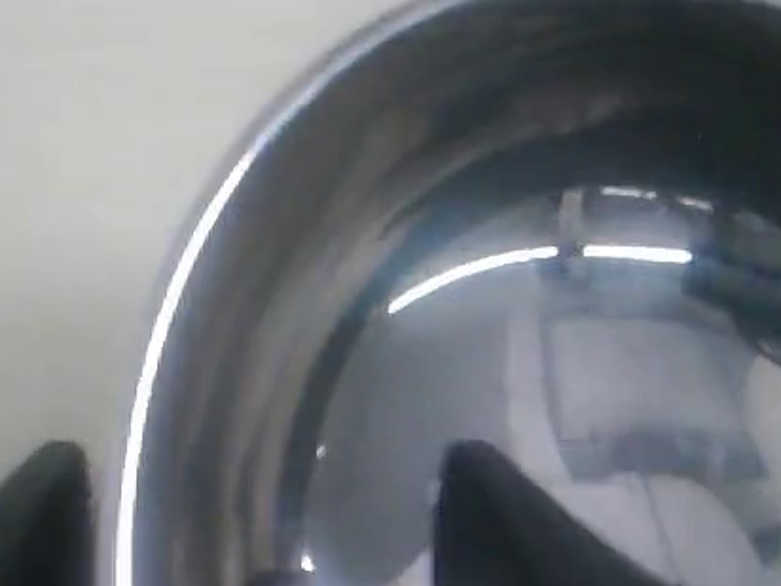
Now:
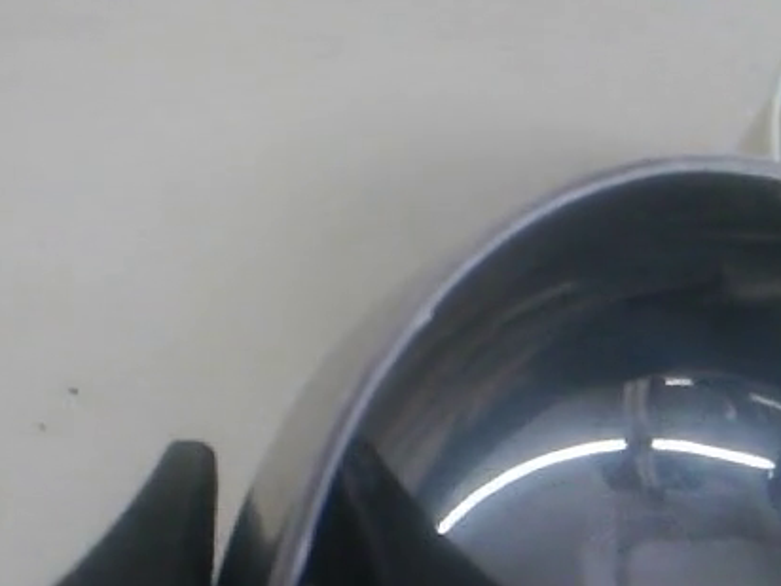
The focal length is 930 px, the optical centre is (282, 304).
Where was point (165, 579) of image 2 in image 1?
on the gripper
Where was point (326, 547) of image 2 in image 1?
on the gripper
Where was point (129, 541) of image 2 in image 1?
on the gripper
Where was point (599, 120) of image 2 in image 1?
out of view
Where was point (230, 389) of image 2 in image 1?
out of view
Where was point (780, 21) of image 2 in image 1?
out of view
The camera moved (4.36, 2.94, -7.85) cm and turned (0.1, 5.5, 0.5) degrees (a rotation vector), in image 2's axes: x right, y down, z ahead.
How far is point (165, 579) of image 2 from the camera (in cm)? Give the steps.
Match in image 1: it moves with the camera, so can't triangulate
Depth ≈ 8.3 cm
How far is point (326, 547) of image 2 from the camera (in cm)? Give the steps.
Match in image 1: it moves with the camera, so can't triangulate
Depth ≈ 10.6 cm
